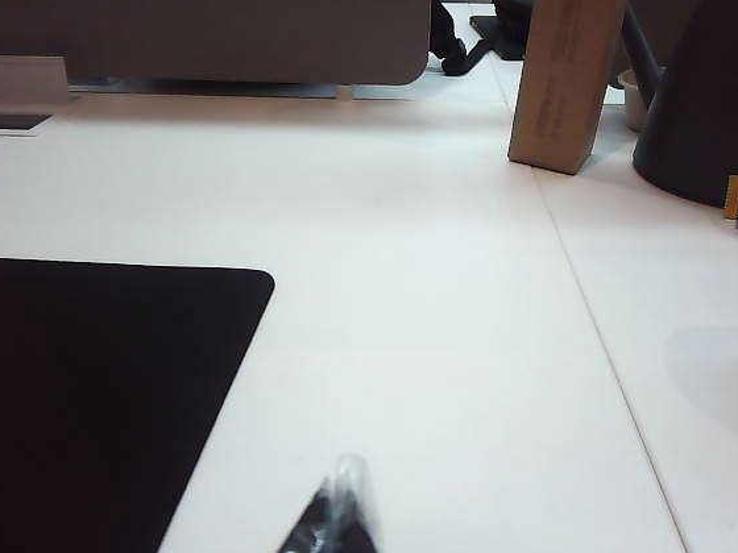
depth to pixel [734, 547]	23.9 cm
range to pixel [621, 486]	26.4 cm
cardboard box (x, y)	[568, 59]
